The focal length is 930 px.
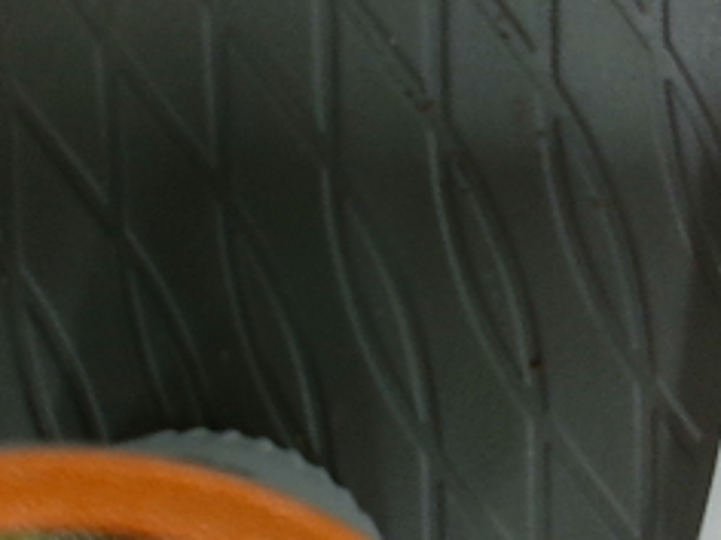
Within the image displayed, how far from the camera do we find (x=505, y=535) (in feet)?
0.280

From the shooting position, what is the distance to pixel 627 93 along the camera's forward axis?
8.3 centimetres

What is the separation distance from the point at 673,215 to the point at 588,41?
1.7cm

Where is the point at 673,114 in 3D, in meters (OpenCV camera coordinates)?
(0.027, -0.014, 0.084)

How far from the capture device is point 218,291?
0.274 feet

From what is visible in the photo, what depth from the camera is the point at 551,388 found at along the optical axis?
0.085 metres

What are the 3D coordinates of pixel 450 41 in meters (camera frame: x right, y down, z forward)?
(0.008, -0.020, 0.083)

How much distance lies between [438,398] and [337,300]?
13 millimetres

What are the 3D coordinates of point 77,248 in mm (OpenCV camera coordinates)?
(-25, -2, 83)

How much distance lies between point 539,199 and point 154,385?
0.038 m

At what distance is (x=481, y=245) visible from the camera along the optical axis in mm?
84

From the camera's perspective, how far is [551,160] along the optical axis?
84 mm

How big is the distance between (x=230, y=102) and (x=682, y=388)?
0.157ft

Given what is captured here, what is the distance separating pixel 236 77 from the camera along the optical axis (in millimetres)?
83

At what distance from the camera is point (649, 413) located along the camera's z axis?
8.5 centimetres

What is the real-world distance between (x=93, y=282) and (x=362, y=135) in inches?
1.08

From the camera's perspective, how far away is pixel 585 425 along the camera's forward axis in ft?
0.278

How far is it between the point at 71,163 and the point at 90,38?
1.1 centimetres
